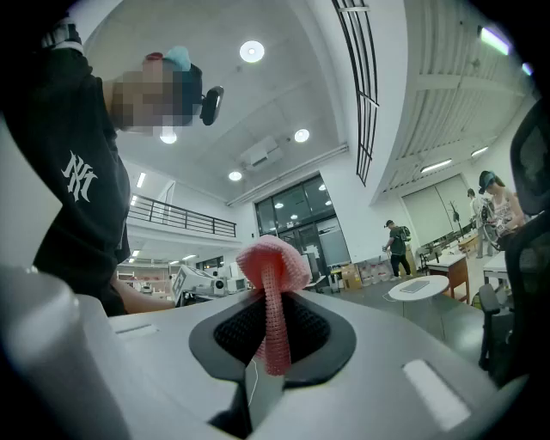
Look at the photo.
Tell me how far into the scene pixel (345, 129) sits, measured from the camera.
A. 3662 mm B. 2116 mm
A. 3662 mm
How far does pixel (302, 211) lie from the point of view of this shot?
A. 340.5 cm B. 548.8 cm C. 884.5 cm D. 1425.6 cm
B. 548.8 cm
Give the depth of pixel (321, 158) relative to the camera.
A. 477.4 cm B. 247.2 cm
A. 477.4 cm
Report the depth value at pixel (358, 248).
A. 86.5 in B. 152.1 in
B. 152.1 in
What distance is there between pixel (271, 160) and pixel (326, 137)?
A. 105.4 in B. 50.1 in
A. 105.4 in
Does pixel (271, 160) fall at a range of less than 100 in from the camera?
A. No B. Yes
A. No
